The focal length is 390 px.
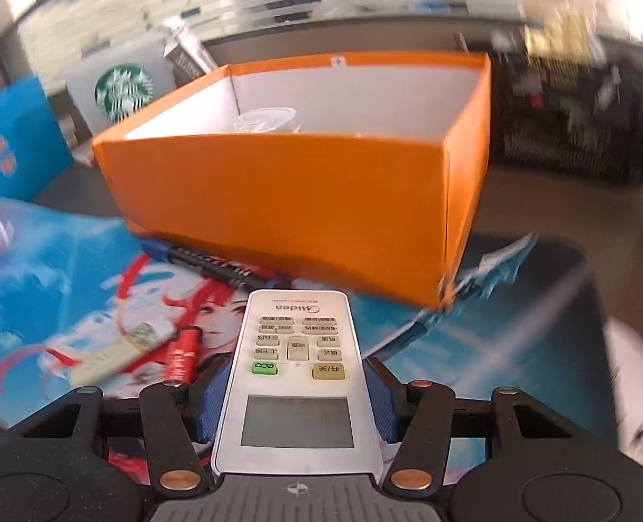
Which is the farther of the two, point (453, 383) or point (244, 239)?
point (244, 239)

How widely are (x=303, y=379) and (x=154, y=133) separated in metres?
0.325

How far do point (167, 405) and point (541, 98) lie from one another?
14.62 inches

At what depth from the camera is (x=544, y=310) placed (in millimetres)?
211

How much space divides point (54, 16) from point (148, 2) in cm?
29.1

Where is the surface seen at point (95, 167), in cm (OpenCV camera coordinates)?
(-36.6, -15.6, 55.3)

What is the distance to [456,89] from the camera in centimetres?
31.6

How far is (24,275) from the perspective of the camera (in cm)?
34.3

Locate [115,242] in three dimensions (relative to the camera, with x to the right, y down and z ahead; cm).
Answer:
(-20.4, -2.0, 35.3)

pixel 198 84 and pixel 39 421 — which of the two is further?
pixel 198 84

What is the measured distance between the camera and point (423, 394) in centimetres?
8.8

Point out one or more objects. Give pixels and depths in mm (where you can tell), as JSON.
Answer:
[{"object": "white remote", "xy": [296, 375], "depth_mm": 112}, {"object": "possibly clear lid", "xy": [267, 122]}]

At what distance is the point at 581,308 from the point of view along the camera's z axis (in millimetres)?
205

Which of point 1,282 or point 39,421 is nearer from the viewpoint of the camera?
point 39,421

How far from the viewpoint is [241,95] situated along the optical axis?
426 mm

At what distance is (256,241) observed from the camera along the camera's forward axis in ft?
0.841

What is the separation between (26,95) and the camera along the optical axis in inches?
19.17

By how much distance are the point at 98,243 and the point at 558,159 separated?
18.28 inches
